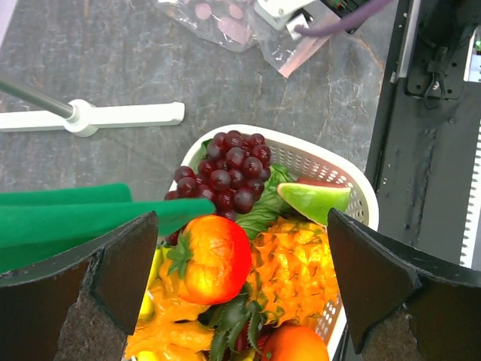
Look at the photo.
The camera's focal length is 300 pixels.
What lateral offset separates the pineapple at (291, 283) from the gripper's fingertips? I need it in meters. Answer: Roughly 0.044 meters right for the pineapple at (291, 283).
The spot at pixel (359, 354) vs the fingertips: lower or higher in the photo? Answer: In the photo, the spot at pixel (359, 354) appears lower than the fingertips.
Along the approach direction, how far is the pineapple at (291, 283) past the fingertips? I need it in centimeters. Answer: 1.8 centimeters along the approach axis.
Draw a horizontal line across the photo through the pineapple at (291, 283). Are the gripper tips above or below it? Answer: In the photo, the gripper tips are above the pineapple at (291, 283).
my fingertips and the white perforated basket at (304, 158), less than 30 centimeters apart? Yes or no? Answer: Yes.
